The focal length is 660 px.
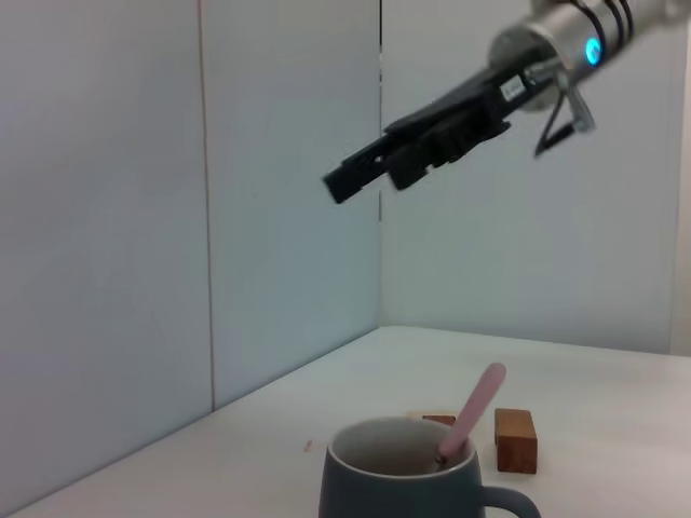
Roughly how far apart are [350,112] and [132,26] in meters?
0.430

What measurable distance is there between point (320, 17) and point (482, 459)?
0.592 meters

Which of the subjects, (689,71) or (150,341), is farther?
(689,71)

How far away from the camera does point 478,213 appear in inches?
39.55

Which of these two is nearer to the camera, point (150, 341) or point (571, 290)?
point (150, 341)

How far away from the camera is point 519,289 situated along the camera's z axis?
38.91 inches

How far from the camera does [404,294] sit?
3.513 feet

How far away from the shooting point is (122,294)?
572 mm

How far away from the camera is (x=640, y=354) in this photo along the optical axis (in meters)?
0.871

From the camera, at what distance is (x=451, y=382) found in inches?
30.38

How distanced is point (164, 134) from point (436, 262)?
547 mm

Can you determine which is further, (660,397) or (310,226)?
(310,226)

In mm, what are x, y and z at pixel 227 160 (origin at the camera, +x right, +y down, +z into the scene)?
(-117, -108, 697)

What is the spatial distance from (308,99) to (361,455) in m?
0.563

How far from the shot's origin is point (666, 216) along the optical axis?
894 mm

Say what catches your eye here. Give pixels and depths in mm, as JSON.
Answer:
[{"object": "handle", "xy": [473, 411], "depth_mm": 376}]

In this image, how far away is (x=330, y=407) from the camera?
0.698 meters

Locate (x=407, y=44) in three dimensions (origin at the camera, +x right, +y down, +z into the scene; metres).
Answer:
(0.107, -0.336, 1.024)
